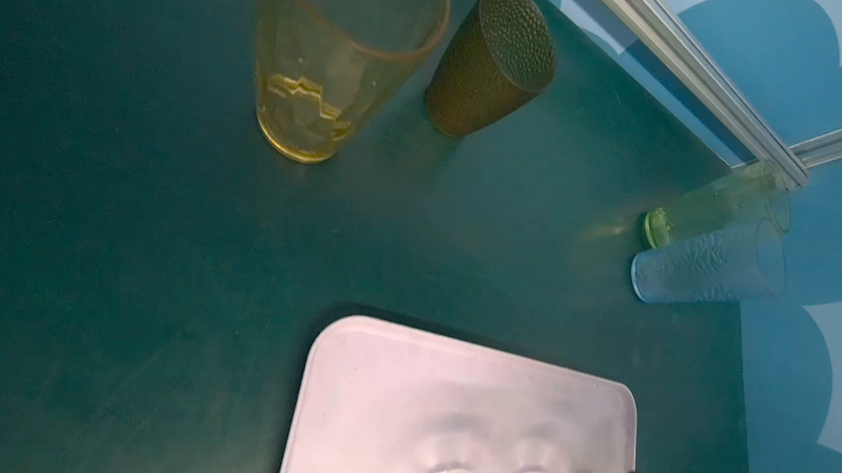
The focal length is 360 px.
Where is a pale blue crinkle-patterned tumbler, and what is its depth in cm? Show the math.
Pixel: (725, 265)
Opposite edges: (701, 235), (714, 300)
Apparent span = √((714 - 701)² + (300 - 235)²) = 66 px
Actual span ≈ 7.0 cm
Depth = focal length × actual span / apparent span = 360 × 7.0 / 66 = 38.2 cm
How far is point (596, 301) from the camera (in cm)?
43.1
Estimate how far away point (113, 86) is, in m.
0.207
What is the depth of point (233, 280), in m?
0.229
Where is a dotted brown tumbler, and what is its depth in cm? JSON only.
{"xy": [495, 69], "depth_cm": 24.7}
